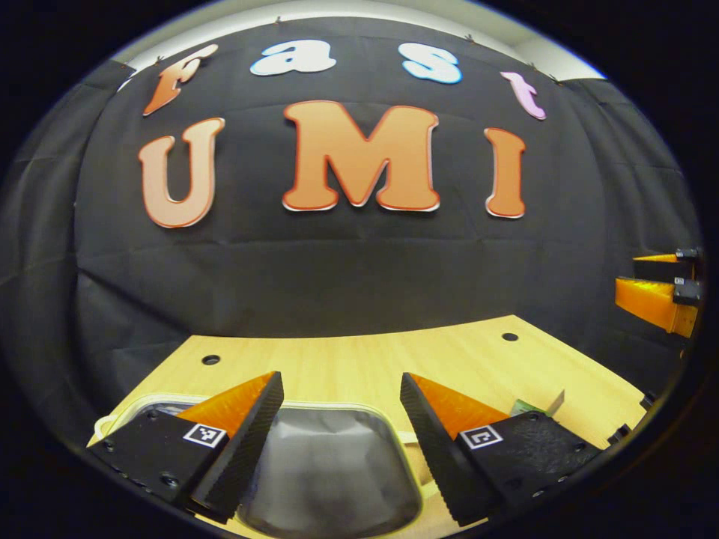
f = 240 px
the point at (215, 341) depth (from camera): 57.5 cm
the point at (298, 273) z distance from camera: 55.4 cm
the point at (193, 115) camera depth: 37.2 cm
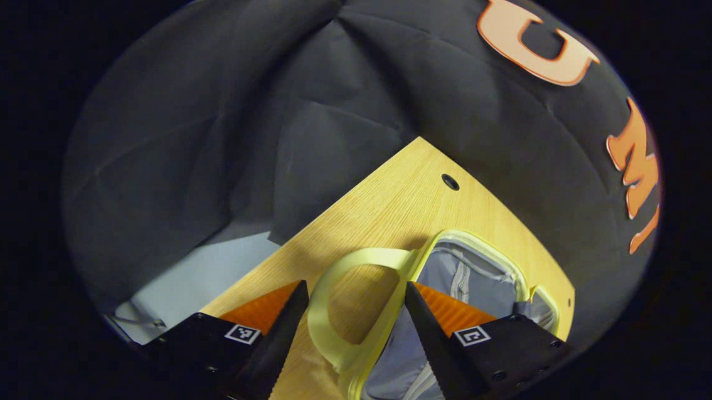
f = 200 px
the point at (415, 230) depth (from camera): 29.5 cm
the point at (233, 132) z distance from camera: 46.8 cm
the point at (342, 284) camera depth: 18.4 cm
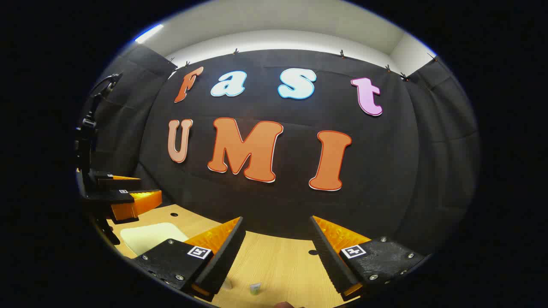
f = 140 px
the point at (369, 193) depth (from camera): 53.5 cm
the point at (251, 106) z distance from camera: 62.7 cm
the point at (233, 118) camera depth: 64.3 cm
